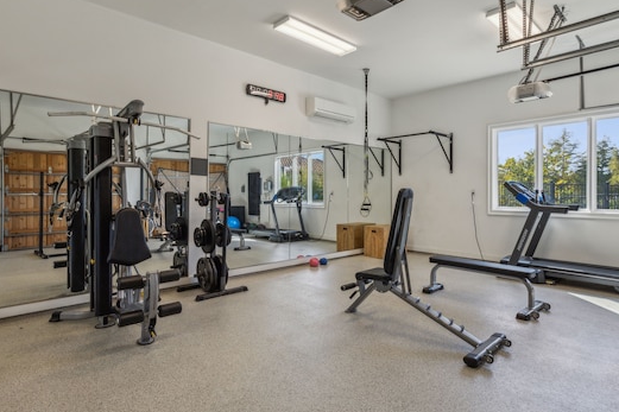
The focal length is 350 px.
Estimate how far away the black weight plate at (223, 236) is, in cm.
398.0
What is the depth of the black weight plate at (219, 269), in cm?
404.3
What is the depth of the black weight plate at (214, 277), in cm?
400.8
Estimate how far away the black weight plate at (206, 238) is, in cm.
399.2
